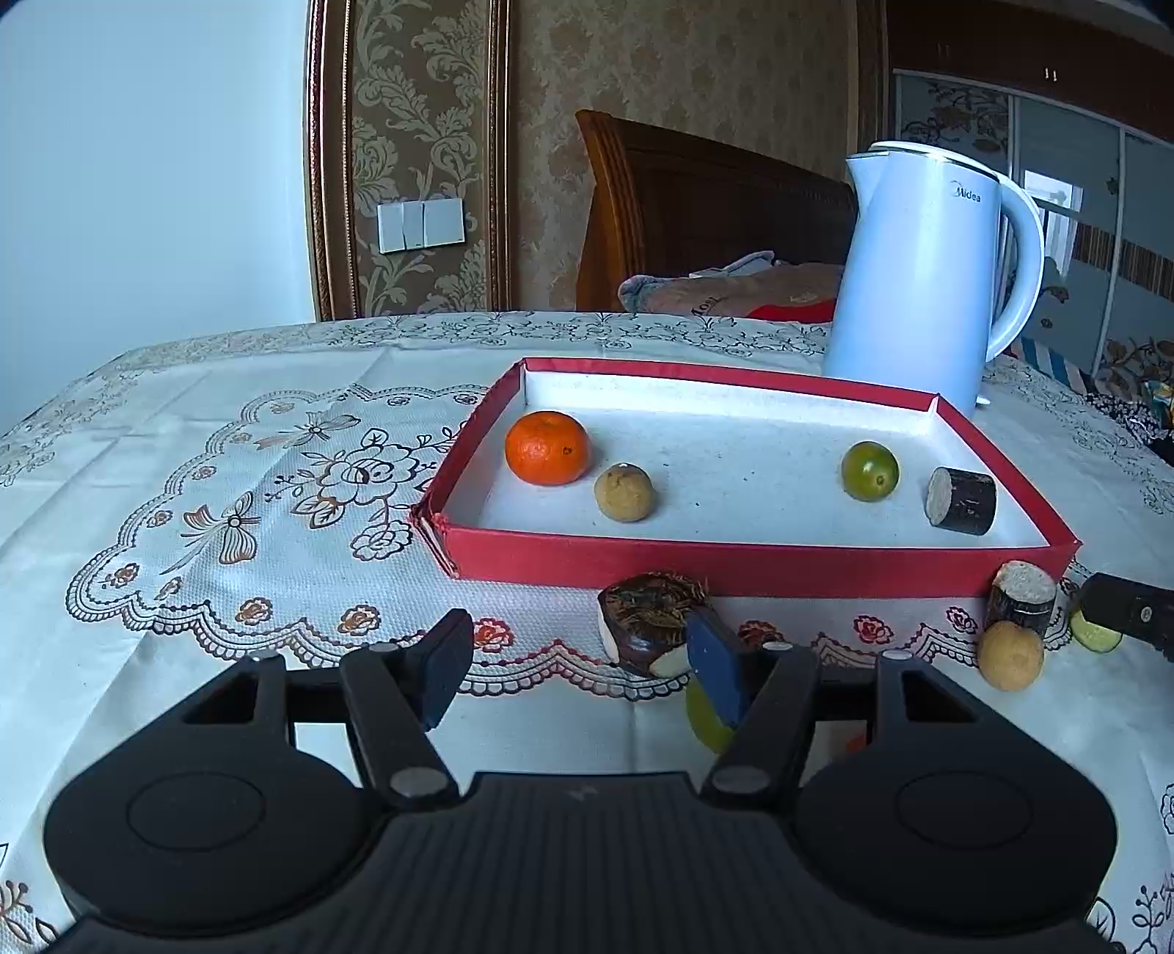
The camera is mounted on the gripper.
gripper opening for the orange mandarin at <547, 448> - 4.6 cm
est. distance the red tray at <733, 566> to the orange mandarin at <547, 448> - 11.5 cm
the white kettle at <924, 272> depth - 34.6 cm
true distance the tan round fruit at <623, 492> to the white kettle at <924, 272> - 31.7 cm
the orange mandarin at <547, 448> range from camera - 27.8 cm
